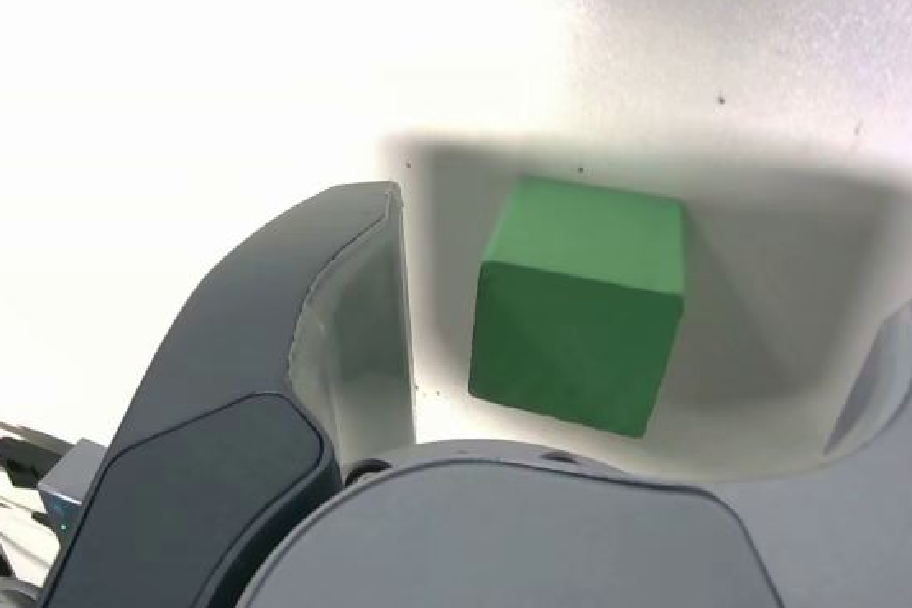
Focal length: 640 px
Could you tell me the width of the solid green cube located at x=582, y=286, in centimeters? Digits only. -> 3.9
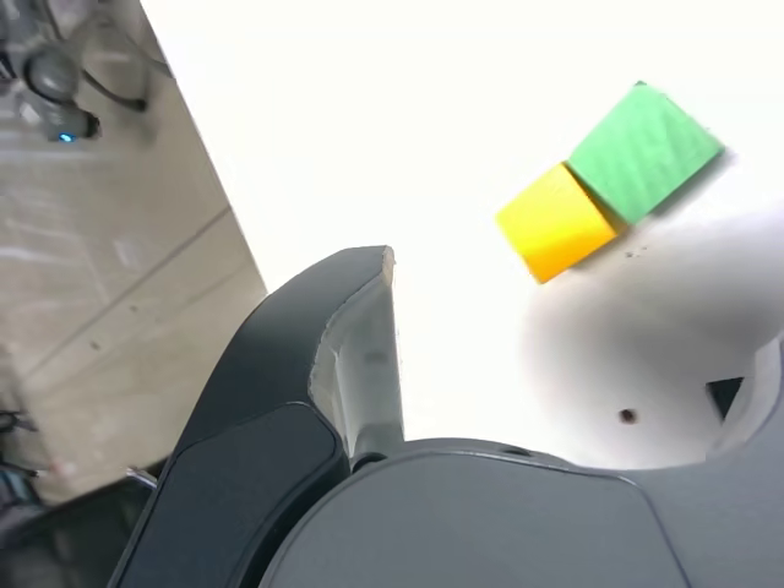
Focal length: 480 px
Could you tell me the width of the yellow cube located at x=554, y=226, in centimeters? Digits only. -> 3.9
